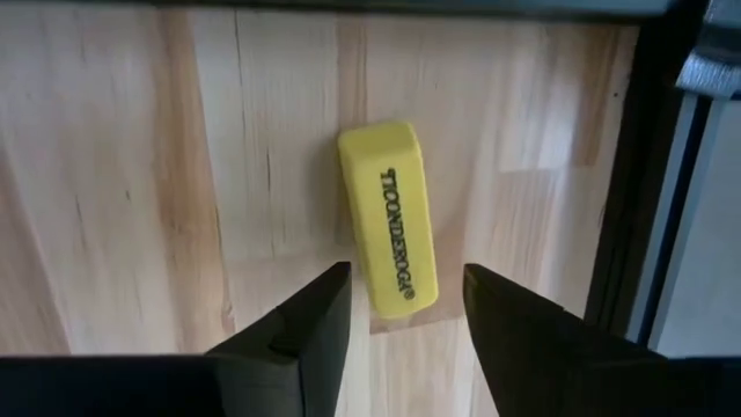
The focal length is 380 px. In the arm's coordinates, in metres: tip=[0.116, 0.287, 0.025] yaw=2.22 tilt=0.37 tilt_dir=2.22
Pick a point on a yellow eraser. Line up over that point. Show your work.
Yellow eraser: at (379, 148)
Spot straight below the gripper: (400, 268)
Offset right in the picture ≈ -0.006 m
Offset up in the picture ≈ 0.036 m
Picture right, in the arm's axes = (cos(yaw), sin(yaw)) = (cos(2.22), sin(2.22)) = (-0.605, 0.797)
Picture up, in the arm's axes = (-sin(yaw), cos(yaw)) = (-0.797, -0.605)
Move = offset right × picture right + offset up × picture up = -0.006 × (-0.605, 0.797) + 0.036 × (-0.797, -0.605) = (-0.025, -0.027) m
Goal = tip + move = (0.116, 0.287) + (-0.025, -0.027) = (0.091, 0.260) m
Length of the move = √((-0.025)² + (-0.027)²) = 0.037 m
Lined up to begin with (within 0.02 m)? 0.037 ≥ 0.02, so no
